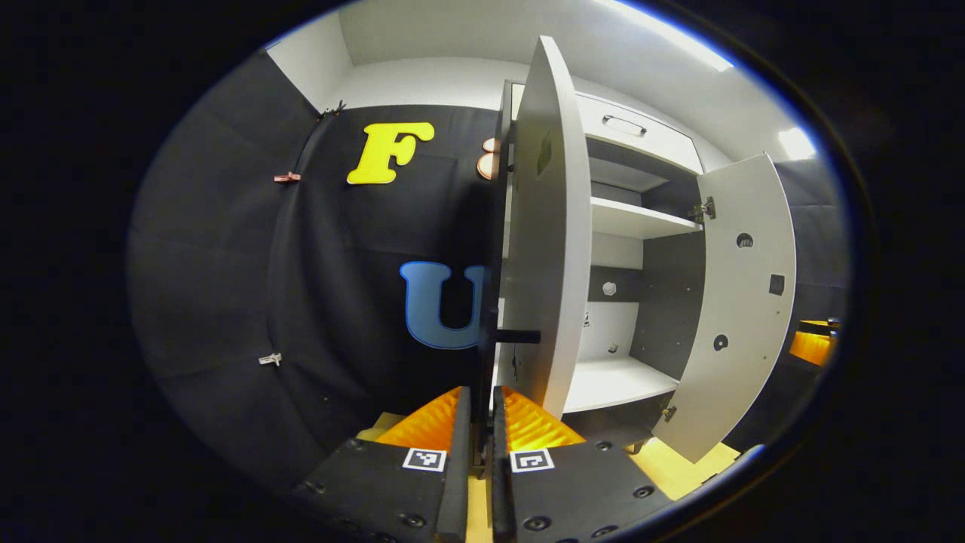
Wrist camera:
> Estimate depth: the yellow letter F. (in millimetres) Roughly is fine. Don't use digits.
Seven hundred four millimetres.
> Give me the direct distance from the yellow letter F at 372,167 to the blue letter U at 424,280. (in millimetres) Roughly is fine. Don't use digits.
Four hundred eighty-seven millimetres.
